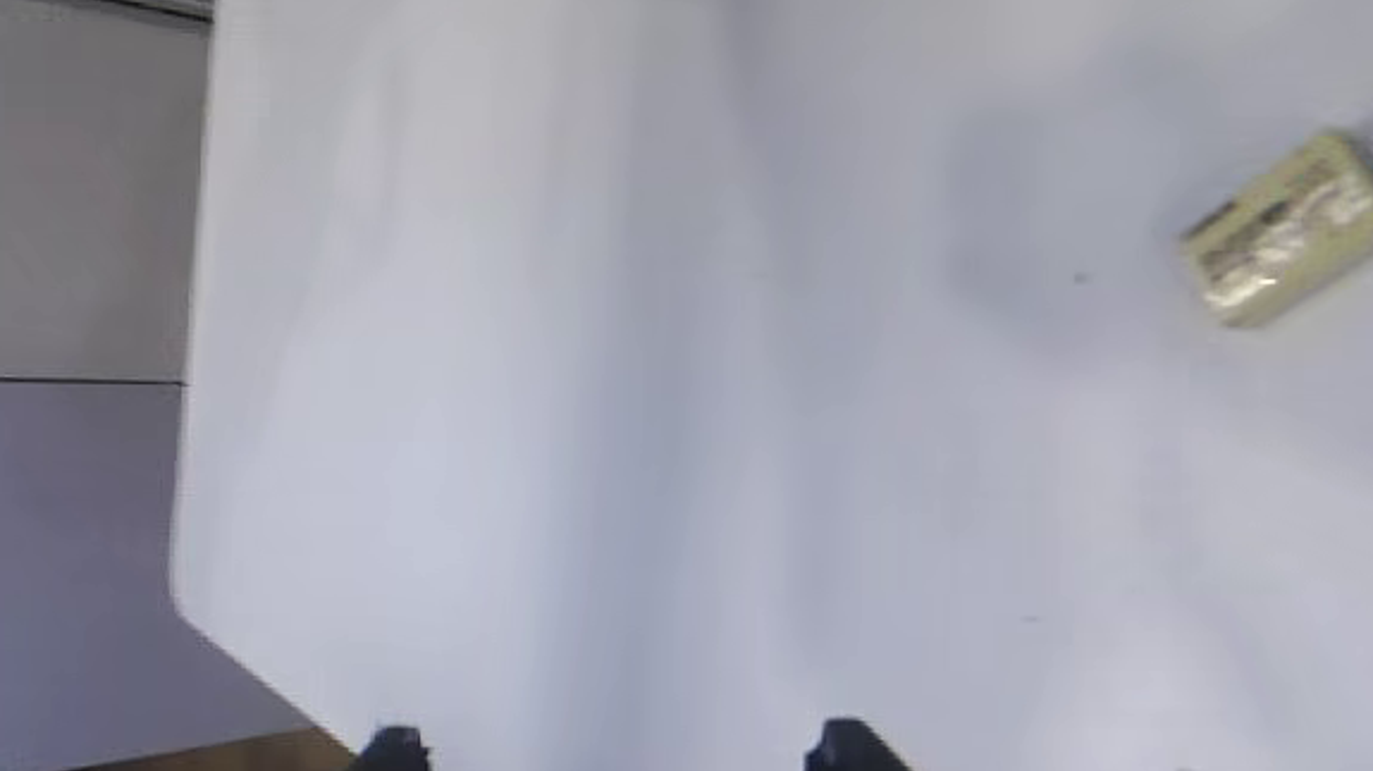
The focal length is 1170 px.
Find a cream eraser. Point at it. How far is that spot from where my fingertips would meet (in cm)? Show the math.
Where the fingertips would meet: pixel (609, 756), depth ≈ 12.1 cm
Cream eraser: pixel (1283, 230), depth ≈ 21.6 cm
Forward = object depth - fingertip depth = 21.6 - 12.1 = 9.5 cm
Right of the fingertips ≈ 12.3 cm
Down from the fingertips ≈ -7.7 cm
Straight-line distance = √(forward² + right² + down²) = √(9.5² + 12.3² + (-7.7)²) = 17.3 cm
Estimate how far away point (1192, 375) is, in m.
0.242
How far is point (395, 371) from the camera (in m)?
0.486
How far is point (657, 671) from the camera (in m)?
0.368
